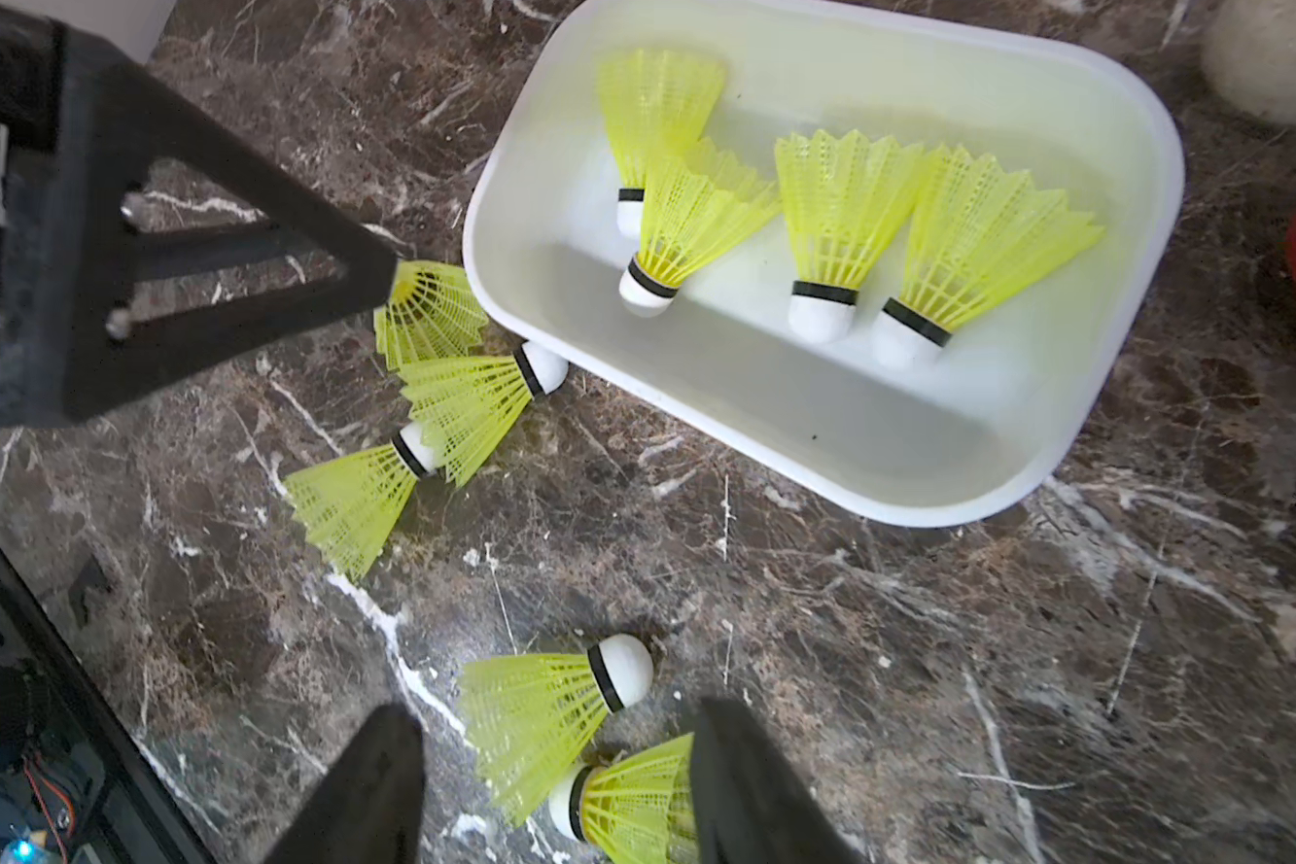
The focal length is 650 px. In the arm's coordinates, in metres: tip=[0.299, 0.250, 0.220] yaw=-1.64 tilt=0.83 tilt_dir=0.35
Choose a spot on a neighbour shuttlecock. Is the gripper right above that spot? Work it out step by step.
Neighbour shuttlecock: pixel (661, 88)
Spot straight below the gripper: (757, 622)
Gap right in the picture ≈ -0.019 m
Gap up in the picture ≈ 0.214 m
Picture right, in the arm's axes = (cos(yaw), sin(yaw)) = (cos(-1.64), sin(-1.64)) = (-0.069, -0.998)
Picture up, in the arm's axes = (-sin(yaw), cos(yaw)) = (0.998, -0.069)
Move = gap right × picture right + gap up × picture up = -0.019 × (-0.069, -0.998) + 0.214 × (0.998, -0.069) = (0.215, 0.004) m
Target = tip + move = (0.299, 0.250) + (0.215, 0.004) = (0.514, 0.254) m
Distance to move = √(0.215² + 0.004²) = 0.215 m
Lined up (within 0.02 m)? 0.215 ≥ 0.02, so no
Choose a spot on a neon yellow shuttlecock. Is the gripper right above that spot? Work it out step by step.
Neon yellow shuttlecock: pixel (538, 704)
Spot straight below the gripper: (757, 622)
Gap right in the picture ≈ -0.085 m
Gap up in the picture ≈ -0.030 m
Picture right, in the arm's axes = (cos(yaw), sin(yaw)) = (cos(-1.64), sin(-1.64)) = (-0.069, -0.998)
Picture up, in the arm's axes = (-sin(yaw), cos(yaw)) = (0.998, -0.069)
Move = gap right × picture right + gap up × picture up = -0.085 × (-0.069, -0.998) + (-0.030) × (0.998, -0.069) = (-0.024, 0.087) m
Target = tip + move = (0.299, 0.250) + (-0.024, 0.087) = (0.275, 0.337) m
Distance to move = √((-0.024)² + 0.087²) = 0.090 m
Lined up (within 0.02 m)? 0.090 ≥ 0.02, so no
